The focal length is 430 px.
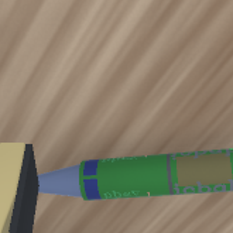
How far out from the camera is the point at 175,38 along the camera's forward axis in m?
0.125

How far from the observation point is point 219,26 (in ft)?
0.399

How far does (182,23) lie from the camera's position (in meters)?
0.122

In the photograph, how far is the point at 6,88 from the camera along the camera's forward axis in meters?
0.139

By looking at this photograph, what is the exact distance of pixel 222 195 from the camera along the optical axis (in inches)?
5.97
